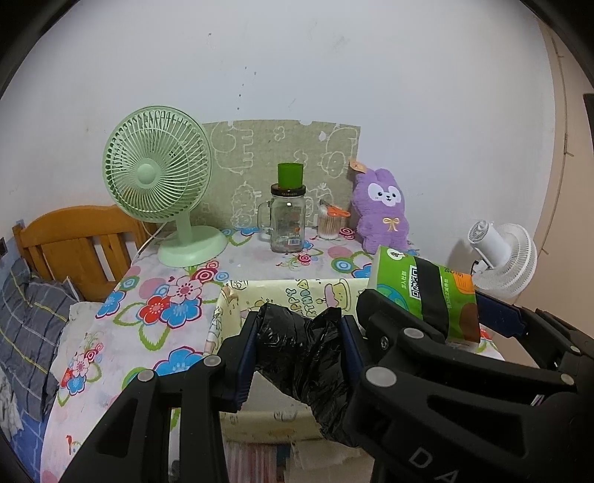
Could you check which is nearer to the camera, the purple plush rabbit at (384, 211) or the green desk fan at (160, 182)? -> The green desk fan.
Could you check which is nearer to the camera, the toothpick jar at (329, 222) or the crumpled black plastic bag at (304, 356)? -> The crumpled black plastic bag.
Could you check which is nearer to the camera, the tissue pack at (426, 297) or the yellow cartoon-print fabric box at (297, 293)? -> The tissue pack.
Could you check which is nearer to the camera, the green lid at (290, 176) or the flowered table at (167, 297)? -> The flowered table.
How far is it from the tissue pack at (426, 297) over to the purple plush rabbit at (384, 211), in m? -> 0.423 m.
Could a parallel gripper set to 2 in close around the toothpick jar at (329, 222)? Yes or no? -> No.
